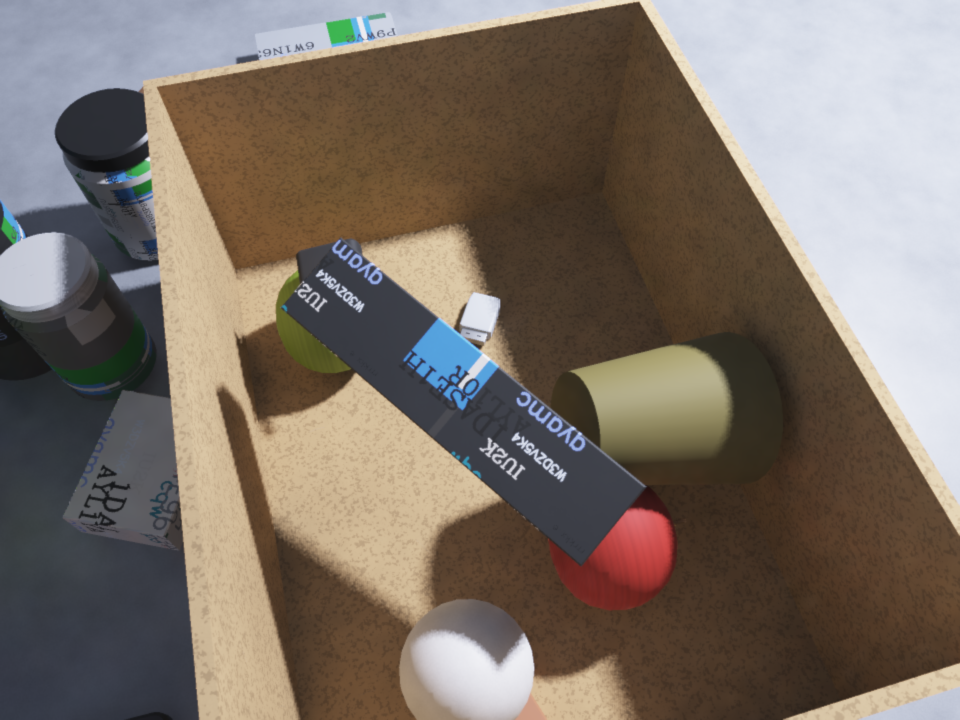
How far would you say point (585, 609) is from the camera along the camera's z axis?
0.460 metres

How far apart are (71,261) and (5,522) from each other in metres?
0.171

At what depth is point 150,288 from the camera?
579 mm

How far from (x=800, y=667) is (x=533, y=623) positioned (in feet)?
0.493

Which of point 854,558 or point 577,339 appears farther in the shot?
point 577,339

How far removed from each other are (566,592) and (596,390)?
141mm

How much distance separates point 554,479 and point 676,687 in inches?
6.81

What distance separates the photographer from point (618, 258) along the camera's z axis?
0.590 meters

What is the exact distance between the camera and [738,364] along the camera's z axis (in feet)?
1.345

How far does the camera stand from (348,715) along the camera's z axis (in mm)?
431

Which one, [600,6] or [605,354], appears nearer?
[600,6]

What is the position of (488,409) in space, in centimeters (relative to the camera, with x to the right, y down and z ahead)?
(0.4, 2.2, 36.0)

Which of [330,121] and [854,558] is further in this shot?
[330,121]

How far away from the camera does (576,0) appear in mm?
750

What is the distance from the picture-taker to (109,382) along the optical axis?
20.09 inches

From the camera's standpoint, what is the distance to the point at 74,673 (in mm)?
445

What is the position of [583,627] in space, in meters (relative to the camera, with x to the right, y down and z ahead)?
(0.059, 0.153, 0.455)

